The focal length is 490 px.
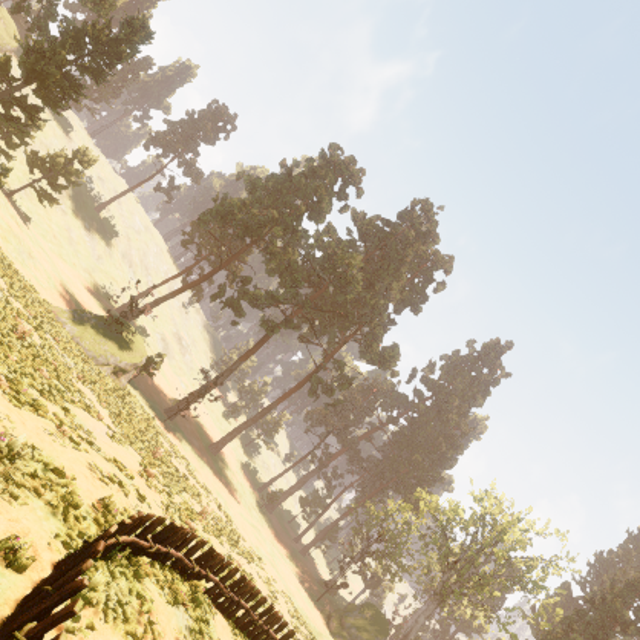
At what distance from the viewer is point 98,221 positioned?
71.3 metres

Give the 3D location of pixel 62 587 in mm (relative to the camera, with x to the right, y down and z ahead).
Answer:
(-3315, 3441, 5894)

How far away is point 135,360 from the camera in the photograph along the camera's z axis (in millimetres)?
35726

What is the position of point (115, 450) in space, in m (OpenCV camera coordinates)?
(-6.99, 4.54, 16.33)

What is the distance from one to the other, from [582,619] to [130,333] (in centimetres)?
4842

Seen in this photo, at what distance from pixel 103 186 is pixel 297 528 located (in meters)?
62.8

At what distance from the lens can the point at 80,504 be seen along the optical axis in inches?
364

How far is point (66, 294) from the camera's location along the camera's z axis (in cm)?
4339

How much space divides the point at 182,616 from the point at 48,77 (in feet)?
123

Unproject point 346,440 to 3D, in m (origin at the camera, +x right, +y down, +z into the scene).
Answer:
(3.89, 17.55, 68.68)

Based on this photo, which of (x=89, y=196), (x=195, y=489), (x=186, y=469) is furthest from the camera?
(x=89, y=196)

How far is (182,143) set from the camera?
241 ft

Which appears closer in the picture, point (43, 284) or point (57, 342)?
point (57, 342)

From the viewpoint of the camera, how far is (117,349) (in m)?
34.7

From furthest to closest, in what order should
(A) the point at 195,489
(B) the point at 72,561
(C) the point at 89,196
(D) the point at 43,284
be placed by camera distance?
(C) the point at 89,196 > (D) the point at 43,284 > (A) the point at 195,489 > (B) the point at 72,561

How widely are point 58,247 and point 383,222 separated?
3539 centimetres

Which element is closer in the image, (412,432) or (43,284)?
(43,284)

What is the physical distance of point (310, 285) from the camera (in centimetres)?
5413

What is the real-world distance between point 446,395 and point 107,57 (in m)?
53.4

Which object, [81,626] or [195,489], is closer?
[81,626]

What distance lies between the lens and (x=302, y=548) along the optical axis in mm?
62488

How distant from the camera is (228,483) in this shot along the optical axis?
52.5 metres

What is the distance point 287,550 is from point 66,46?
53.5 m
